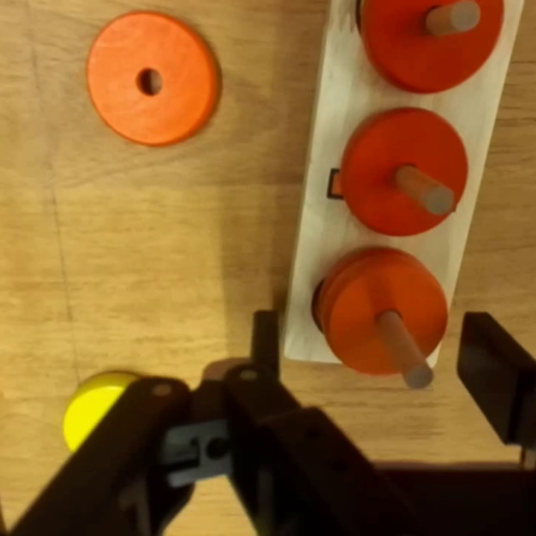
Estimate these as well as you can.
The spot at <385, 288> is 1 inch above the table.
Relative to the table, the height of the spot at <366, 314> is 1 inch.
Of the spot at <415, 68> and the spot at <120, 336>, the spot at <120, 336> is lower.
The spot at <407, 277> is 1 inch above the table.
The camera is 7 inches above the table.
